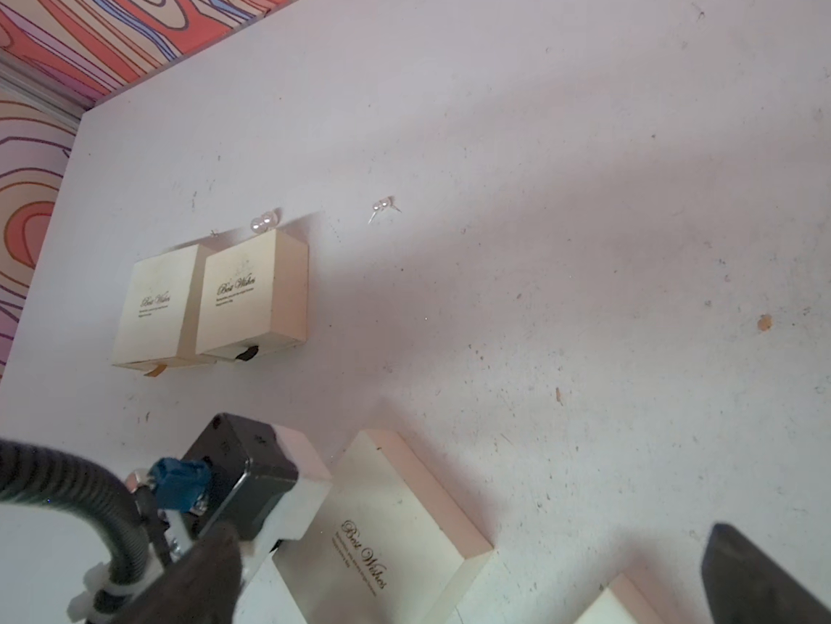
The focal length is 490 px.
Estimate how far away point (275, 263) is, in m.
0.37
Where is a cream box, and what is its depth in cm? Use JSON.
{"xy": [157, 324], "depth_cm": 40.9}
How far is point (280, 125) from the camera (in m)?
0.48
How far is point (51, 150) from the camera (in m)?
0.71
